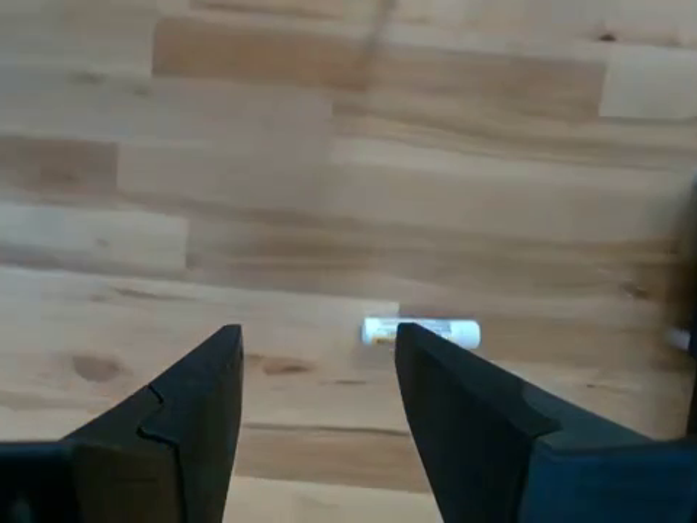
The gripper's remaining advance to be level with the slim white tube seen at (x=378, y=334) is 18.0cm.
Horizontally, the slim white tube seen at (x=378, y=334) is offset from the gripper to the right.
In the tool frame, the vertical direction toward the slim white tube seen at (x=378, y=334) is down.
